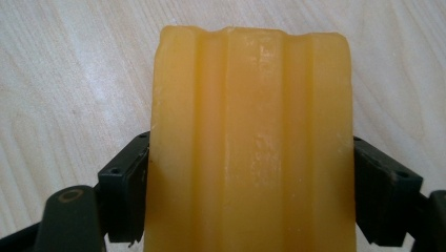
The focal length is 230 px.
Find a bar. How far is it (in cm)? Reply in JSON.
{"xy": [252, 130], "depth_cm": 7.4}
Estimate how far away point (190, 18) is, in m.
0.112
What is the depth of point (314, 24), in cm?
11.4
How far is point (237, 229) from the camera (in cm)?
7.1
